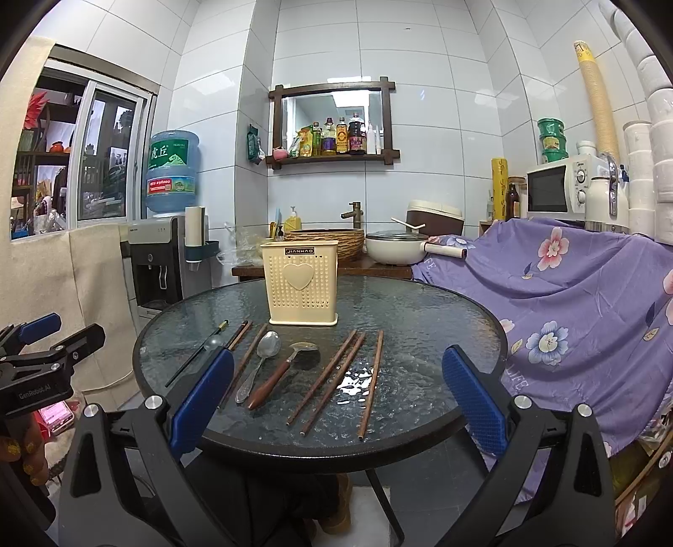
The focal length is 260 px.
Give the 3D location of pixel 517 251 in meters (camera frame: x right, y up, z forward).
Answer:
(0.747, 0.079, 0.875)

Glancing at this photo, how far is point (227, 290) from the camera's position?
0.751 m

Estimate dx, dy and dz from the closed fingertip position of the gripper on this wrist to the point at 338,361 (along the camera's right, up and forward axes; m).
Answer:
(0.002, -0.094, 0.231)

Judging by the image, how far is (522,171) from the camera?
107.3cm

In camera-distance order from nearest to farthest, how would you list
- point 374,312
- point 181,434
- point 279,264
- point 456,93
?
point 181,434
point 279,264
point 374,312
point 456,93

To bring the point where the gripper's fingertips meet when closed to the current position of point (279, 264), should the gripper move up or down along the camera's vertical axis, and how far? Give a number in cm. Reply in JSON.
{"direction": "up", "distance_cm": 5.0}

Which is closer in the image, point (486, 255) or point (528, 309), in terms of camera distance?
point (528, 309)

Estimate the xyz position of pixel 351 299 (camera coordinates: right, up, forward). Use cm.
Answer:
(3.7, -7.3, 65.3)

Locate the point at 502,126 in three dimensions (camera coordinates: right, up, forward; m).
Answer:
(1.048, 0.908, 1.189)

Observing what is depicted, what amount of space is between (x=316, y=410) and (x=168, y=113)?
1.674 m

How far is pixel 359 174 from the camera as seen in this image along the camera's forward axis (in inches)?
56.14

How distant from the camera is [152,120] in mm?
973

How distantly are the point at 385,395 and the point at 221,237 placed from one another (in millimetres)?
1132

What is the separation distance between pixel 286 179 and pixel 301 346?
4.311ft

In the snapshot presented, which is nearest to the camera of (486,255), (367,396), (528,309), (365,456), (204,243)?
(365,456)

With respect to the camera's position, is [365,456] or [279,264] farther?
[279,264]

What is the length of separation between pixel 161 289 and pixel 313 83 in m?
1.481

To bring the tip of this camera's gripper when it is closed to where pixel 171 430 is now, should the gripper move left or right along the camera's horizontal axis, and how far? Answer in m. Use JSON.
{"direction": "left", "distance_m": 0.054}

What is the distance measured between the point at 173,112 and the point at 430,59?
1.649m

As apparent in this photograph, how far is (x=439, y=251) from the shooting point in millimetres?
980

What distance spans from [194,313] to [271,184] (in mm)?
1147

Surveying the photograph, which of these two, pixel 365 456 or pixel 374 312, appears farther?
pixel 374 312

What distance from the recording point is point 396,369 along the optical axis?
0.337 meters

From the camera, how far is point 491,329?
0.427 m

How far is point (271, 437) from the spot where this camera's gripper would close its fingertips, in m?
0.164

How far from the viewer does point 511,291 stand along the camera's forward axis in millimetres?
726

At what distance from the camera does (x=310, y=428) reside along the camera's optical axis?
0.226 m
